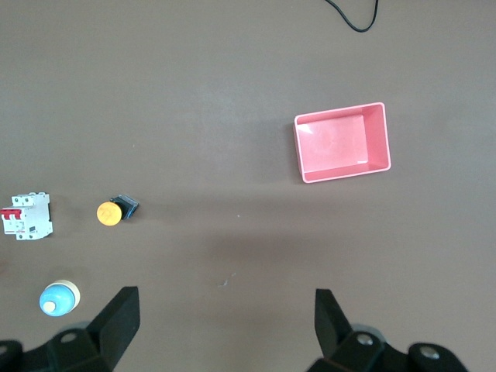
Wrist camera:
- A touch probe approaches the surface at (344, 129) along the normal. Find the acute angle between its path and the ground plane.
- 89 deg
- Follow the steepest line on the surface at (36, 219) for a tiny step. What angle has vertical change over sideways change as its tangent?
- 89 deg
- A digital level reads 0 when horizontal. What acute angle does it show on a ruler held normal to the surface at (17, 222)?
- 86 deg
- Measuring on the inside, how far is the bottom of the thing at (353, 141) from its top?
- 6.4 cm
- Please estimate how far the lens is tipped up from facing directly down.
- 7 deg
